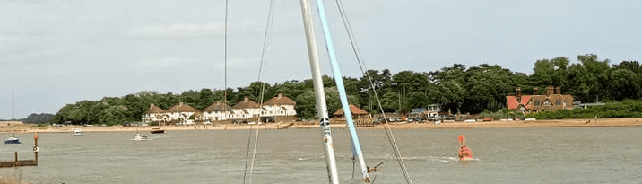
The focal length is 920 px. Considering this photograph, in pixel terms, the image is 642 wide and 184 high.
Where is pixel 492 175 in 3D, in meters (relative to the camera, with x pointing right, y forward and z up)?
(9.73, 52.61, -4.74)

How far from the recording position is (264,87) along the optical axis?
14.6 meters

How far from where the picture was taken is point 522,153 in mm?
77383

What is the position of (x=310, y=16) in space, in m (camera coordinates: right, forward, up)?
(-0.14, 12.71, 1.03)

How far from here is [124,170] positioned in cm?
6921

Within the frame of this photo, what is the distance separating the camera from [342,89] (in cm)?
1320

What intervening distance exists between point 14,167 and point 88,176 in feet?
44.4

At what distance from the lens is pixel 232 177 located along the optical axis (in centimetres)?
5766

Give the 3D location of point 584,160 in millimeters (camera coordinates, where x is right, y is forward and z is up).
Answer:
(18593, 65739, -4828)

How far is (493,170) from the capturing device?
57.0 metres

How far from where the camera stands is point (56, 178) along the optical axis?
60924mm

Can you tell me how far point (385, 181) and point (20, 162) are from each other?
3739 centimetres

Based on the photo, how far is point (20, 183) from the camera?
40683 mm

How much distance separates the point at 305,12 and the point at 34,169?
65.5m

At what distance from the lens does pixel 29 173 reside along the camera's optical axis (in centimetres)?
6680
